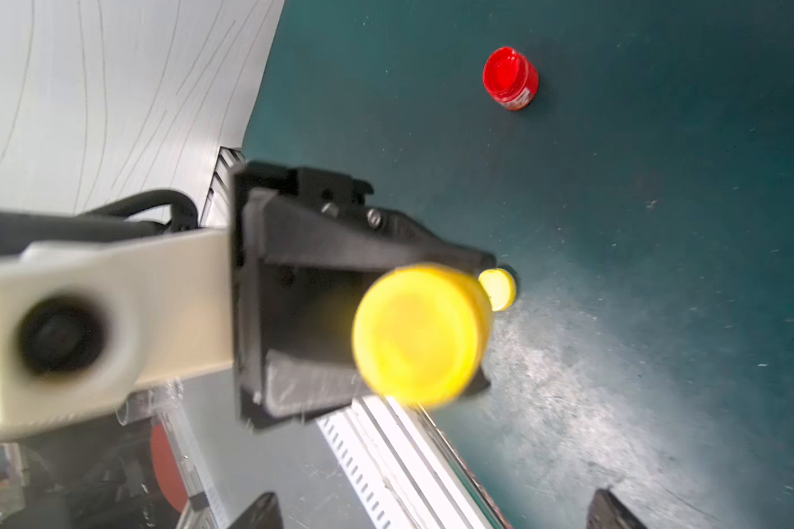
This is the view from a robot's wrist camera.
width (the yellow lid at (422, 320)) = 1.3 inches
sensor-to-yellow lid at (422, 320) distance = 3.6 inches
